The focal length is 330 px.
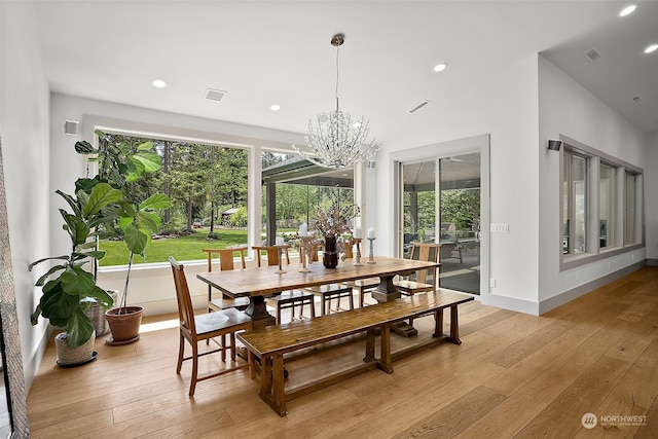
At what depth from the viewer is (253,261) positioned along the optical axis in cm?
510

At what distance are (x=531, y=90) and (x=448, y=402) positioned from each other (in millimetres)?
3880

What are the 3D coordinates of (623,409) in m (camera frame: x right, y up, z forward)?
(1.96, -1.26, 2.18)

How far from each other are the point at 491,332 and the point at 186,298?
10.4 feet

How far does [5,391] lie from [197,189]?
3.53 meters

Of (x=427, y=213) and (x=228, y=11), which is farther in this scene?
(x=427, y=213)

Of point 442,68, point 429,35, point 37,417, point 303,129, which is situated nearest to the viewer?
point 37,417

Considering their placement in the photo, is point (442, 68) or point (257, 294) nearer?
point (257, 294)

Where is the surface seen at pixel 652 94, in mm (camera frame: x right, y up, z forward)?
(5605, 2174, 5691)

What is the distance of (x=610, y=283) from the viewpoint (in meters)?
6.08

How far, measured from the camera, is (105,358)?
10.0ft

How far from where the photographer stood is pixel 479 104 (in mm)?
4805

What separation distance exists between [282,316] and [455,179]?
11.3 feet

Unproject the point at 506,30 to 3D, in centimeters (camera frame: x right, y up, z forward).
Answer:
(194, 207, 359)

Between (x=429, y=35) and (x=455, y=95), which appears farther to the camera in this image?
(x=455, y=95)

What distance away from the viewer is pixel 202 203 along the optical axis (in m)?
4.82

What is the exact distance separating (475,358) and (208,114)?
4.41 meters

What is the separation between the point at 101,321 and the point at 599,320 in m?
5.80

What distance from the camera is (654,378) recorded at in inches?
101

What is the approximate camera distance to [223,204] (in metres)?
5.04

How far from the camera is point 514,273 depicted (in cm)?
438

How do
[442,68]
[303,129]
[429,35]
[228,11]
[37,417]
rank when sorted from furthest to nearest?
1. [303,129]
2. [442,68]
3. [429,35]
4. [228,11]
5. [37,417]

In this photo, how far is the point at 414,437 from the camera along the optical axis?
1922mm
